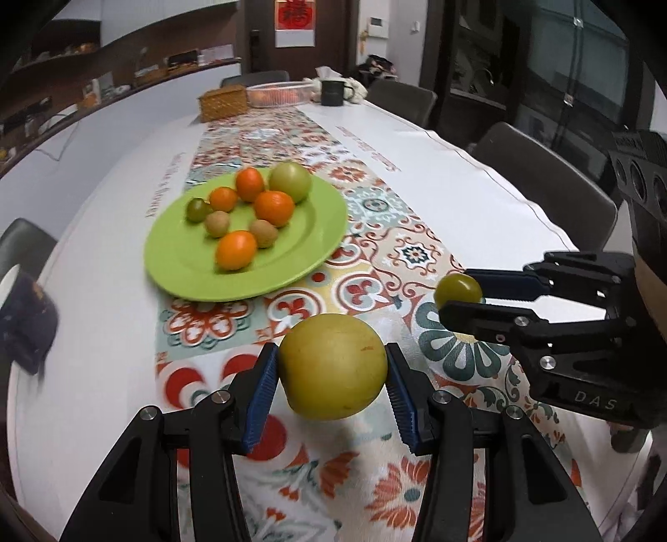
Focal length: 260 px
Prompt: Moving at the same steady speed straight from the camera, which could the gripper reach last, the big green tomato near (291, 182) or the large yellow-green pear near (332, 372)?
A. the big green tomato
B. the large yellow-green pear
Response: A

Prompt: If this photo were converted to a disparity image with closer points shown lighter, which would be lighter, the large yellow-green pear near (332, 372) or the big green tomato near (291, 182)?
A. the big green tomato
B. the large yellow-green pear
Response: B

